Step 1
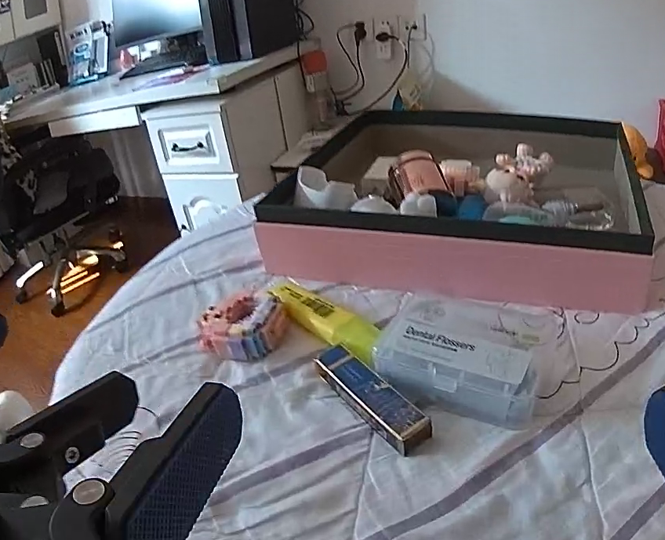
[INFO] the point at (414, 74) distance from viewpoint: 1428 mm
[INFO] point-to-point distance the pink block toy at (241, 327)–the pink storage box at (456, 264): 144 mm
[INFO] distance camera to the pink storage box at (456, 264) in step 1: 308 mm
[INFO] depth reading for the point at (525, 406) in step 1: 215 mm
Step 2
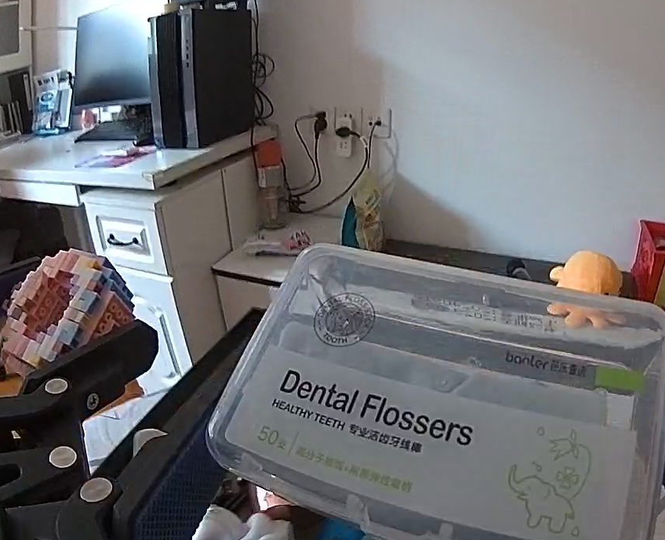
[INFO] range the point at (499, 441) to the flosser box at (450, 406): 12 mm
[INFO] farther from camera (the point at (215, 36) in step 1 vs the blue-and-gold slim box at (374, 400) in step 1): The point at (215, 36) in step 1
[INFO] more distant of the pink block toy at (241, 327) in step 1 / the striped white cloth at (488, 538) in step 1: The pink block toy
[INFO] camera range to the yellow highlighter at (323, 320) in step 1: 302 mm
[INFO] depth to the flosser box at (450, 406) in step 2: 87 mm
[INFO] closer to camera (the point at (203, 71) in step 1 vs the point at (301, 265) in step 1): The point at (301, 265) in step 1
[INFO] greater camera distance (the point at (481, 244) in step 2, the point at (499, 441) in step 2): The point at (481, 244) in step 2
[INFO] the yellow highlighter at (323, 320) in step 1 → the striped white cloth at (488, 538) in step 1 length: 165 mm
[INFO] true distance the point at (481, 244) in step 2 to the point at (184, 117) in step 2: 908 mm
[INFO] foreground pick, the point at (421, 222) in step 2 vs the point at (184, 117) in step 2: The point at (184, 117) in step 2
